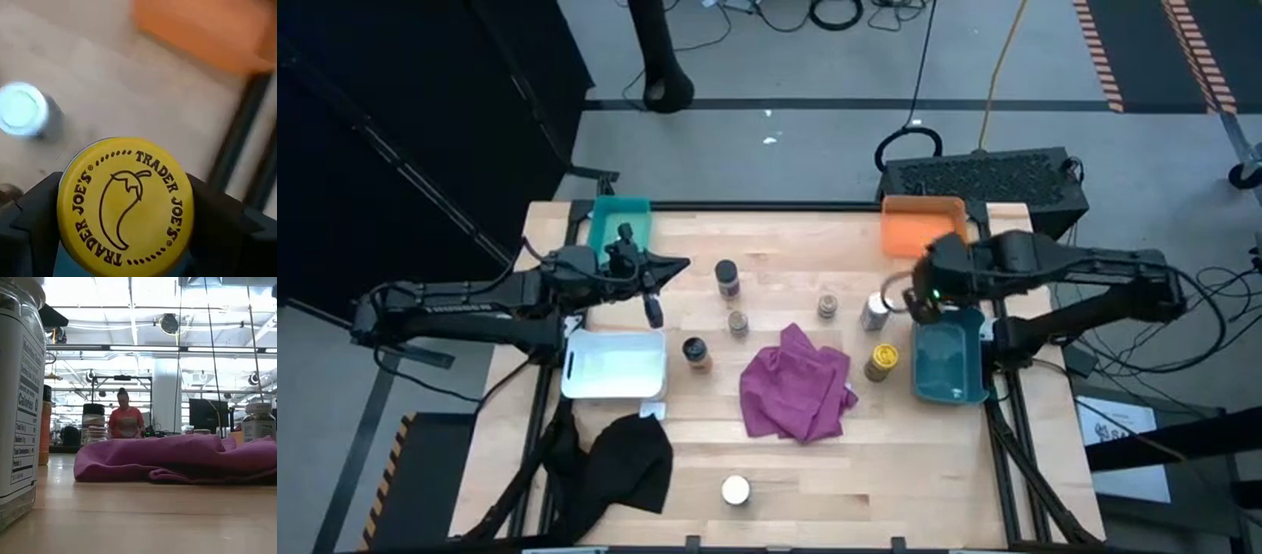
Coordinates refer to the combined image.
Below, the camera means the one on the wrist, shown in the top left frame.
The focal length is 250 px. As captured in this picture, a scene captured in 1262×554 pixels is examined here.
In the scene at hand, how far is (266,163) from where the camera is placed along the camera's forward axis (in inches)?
13.18

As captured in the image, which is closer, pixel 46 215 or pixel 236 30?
pixel 46 215

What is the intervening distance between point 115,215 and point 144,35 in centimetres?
29.5

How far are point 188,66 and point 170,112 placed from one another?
0.066m

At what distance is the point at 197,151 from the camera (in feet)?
1.100

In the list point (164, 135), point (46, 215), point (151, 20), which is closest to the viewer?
point (46, 215)

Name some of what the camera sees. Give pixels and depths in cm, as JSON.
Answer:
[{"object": "yellow-capped jar", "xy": [116, 202], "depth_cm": 8.2}]

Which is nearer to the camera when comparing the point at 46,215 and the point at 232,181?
the point at 46,215

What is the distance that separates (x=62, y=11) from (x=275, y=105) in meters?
0.303

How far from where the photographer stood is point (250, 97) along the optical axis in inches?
13.25

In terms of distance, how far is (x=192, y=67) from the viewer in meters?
0.339

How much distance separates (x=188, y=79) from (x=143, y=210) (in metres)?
0.280

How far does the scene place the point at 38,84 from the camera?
29.9cm

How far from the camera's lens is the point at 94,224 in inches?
3.11

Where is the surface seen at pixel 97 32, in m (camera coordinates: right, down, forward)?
(-0.053, -0.138, 0.318)

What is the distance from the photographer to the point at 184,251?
0.278ft

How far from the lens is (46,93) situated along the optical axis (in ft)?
0.986

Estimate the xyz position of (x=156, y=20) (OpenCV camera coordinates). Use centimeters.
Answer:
(1.9, -13.4, 29.0)
